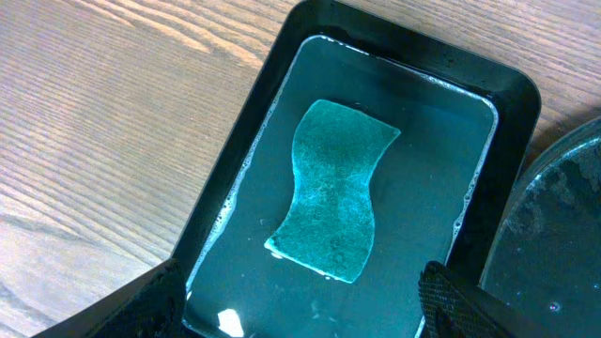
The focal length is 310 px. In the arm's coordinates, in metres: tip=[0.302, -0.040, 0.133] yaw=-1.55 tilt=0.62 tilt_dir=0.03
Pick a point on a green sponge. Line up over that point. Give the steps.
Green sponge: pixel (322, 238)
Going straight down, the gripper lands at: (302, 246)
Offset right in the picture ≈ 0.014 m
Offset up in the picture ≈ 0.007 m
Picture right, in the arm's axes = (cos(yaw), sin(yaw)) = (cos(-1.55), sin(-1.55)) = (0.021, -1.000)
Picture up, in the arm's axes = (-sin(yaw), cos(yaw)) = (1.000, 0.021)
Move = offset right × picture right + offset up × picture up = 0.014 × (0.021, -1.000) + 0.007 × (1.000, 0.021) = (0.007, -0.014) m
Target = tip + move = (0.302, -0.040) + (0.007, -0.014) = (0.309, -0.054) m
Distance to move = √(0.007² + (-0.014)²) = 0.016 m
Lined up before the move (within 0.02 m)? 0.016 < 0.02, so yes
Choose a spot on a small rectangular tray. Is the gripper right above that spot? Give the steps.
Small rectangular tray: pixel (460, 102)
Going straight down, the gripper lands at: (302, 246)
Offset right in the picture ≈ 0.124 m
Offset up in the picture ≈ 0.109 m
Picture right, in the arm's axes = (cos(yaw), sin(yaw)) = (cos(-1.55), sin(-1.55)) = (0.021, -1.000)
Picture up, in the arm's axes = (-sin(yaw), cos(yaw)) = (1.000, 0.021)
Move = offset right × picture right + offset up × picture up = 0.124 × (0.021, -1.000) + 0.109 × (1.000, 0.021) = (0.112, -0.122) m
Target = tip + move = (0.302, -0.040) + (0.112, -0.122) = (0.414, -0.162) m
Distance to move = √(0.112² + (-0.122)²) = 0.166 m
Lined up (within 0.02 m)? 0.166 ≥ 0.02, so no
